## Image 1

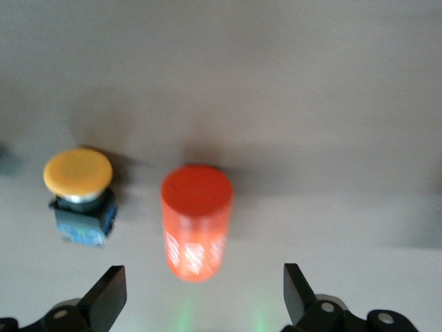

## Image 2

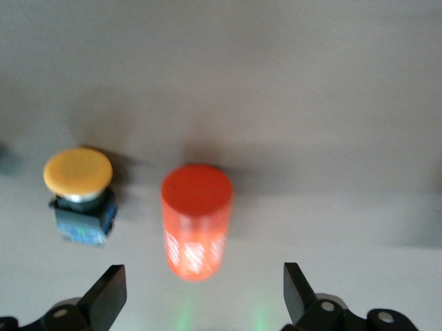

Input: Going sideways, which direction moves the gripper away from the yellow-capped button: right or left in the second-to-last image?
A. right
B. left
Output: A
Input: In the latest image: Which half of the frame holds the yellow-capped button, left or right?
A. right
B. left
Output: B
